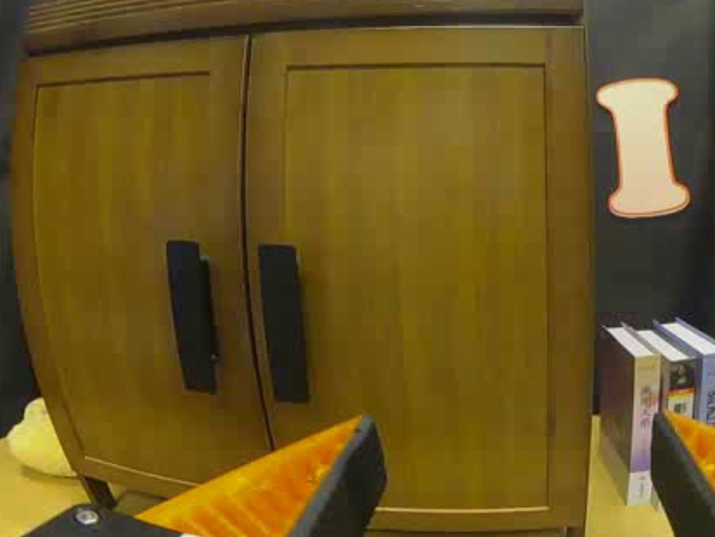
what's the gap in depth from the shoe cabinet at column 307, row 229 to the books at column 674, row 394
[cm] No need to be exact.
9
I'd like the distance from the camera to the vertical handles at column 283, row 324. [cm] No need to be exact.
45
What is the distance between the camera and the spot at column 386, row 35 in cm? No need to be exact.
41
